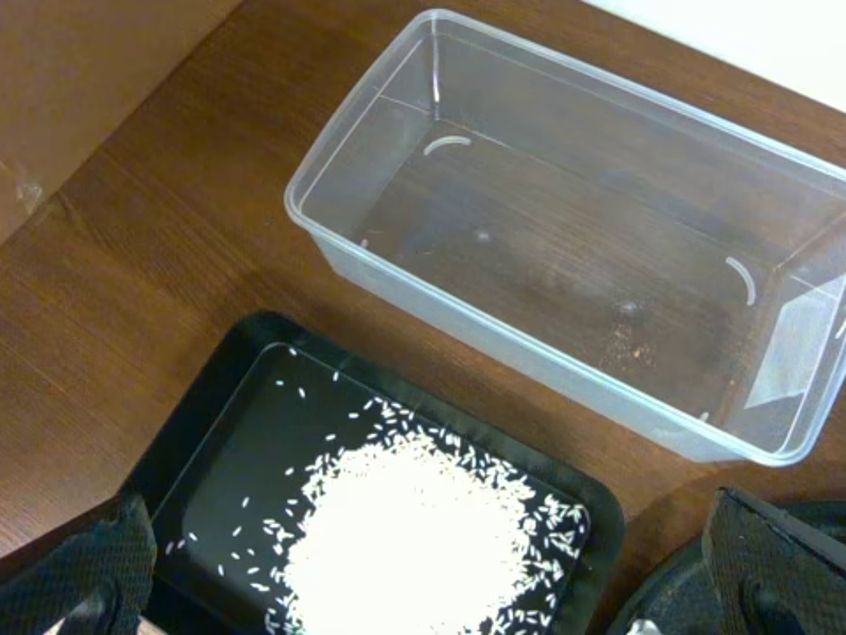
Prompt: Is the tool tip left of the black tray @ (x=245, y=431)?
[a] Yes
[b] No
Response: b

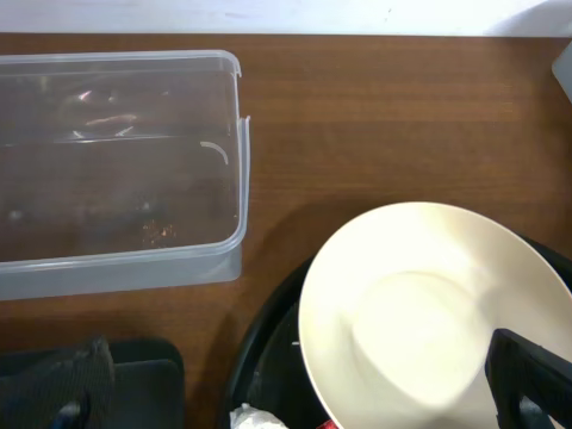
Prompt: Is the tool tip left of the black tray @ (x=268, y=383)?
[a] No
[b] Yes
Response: a

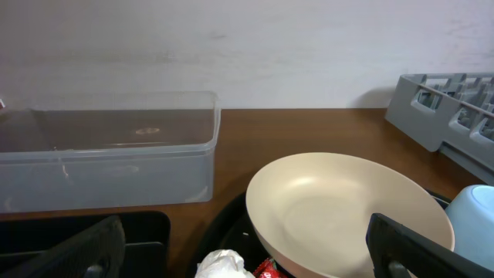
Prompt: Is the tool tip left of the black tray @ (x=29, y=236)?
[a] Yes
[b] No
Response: b

